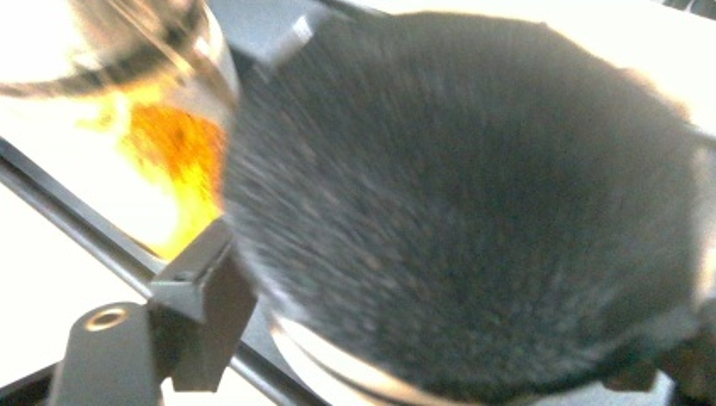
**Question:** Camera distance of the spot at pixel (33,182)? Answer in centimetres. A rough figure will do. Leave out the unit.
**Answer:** 19

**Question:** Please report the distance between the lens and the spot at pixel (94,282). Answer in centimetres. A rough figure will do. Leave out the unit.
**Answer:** 16

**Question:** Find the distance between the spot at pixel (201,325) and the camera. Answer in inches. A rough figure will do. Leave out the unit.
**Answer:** 3

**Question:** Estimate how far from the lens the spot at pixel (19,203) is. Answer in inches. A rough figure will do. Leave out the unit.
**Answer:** 7

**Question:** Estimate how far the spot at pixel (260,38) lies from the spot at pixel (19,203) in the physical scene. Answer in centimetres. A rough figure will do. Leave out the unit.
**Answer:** 16

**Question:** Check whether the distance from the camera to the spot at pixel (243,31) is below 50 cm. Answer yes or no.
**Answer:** yes

